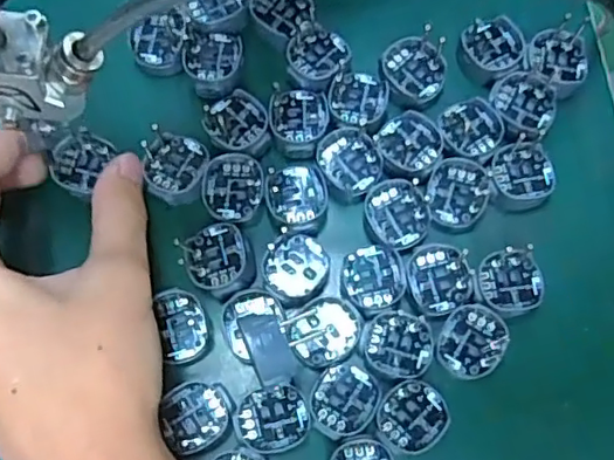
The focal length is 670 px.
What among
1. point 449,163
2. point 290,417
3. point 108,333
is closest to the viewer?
point 108,333

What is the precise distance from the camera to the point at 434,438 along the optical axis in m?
0.242

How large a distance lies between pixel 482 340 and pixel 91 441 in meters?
0.147

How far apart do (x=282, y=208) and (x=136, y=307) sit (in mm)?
77

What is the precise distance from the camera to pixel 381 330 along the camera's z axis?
0.258 meters

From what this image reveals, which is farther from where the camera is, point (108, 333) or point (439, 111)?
point (439, 111)

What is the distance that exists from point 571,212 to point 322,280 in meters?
0.110

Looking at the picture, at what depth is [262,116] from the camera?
11.25 inches

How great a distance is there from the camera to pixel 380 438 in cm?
24.5

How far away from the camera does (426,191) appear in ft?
0.905

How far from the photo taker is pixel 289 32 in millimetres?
299

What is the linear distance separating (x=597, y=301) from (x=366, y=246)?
97mm

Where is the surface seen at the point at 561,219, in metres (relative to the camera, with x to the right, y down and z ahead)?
(0.108, -0.004, 0.280)

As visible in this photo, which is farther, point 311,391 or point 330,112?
point 330,112

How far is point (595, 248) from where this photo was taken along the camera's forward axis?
27.5 cm

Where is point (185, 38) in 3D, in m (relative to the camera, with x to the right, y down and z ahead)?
(-0.053, -0.083, 0.298)

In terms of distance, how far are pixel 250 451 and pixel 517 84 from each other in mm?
188

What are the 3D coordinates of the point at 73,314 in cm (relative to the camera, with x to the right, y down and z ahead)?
(-7.5, 2.7, 21.5)

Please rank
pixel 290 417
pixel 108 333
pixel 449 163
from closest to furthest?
pixel 108 333 → pixel 290 417 → pixel 449 163

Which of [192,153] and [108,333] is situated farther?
[192,153]

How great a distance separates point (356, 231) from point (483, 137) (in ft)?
0.221

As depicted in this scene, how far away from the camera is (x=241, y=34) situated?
29.8 cm

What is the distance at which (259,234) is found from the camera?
0.272m
